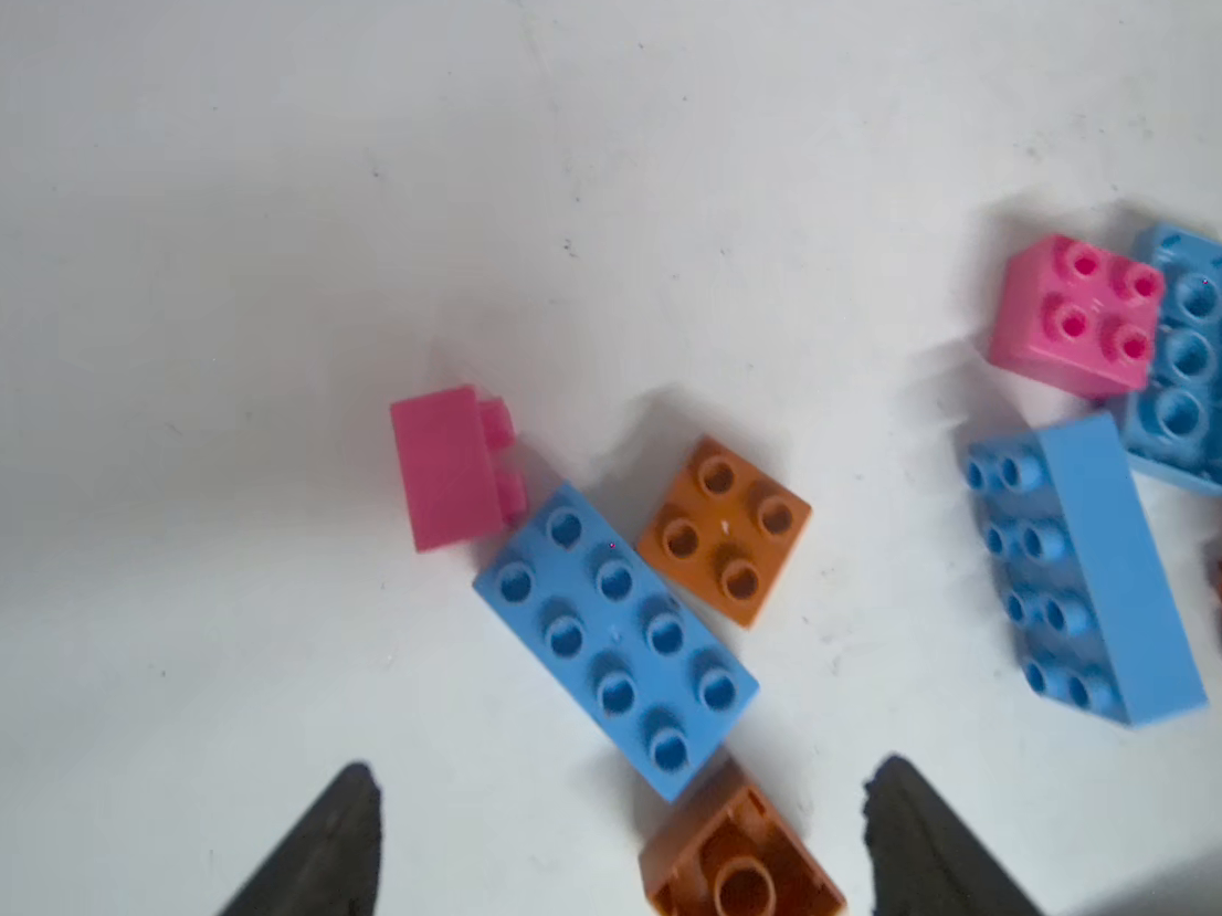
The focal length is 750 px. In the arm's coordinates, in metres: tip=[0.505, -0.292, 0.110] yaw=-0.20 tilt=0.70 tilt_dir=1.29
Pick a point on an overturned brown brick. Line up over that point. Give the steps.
Overturned brown brick: at (741, 895)
Going straight down, the gripper lands at: (591, 697)
Error right in the image ~ 0.033 m
Error up in the image ~ -0.039 m
Image right, in the arm's axes = (cos(yaw), sin(yaw)) = (cos(-0.20), sin(-0.20)) = (0.980, -0.199)
Image up, in the arm's axes = (-sin(yaw), cos(yaw)) = (0.199, 0.980)
Move = error right * image right + error up * image up = 0.033 * (0.980, -0.199) + (-0.039) * (0.199, 0.980) = (0.025, -0.045) m
Target = tip + move = (0.505, -0.292) + (0.025, -0.045) = (0.530, -0.337) m
Distance to move = sqrt(0.025**2 + (-0.045)**2) = 0.051 m
Already lined up (within 0.02 m)? 0.051 >= 0.02, so no
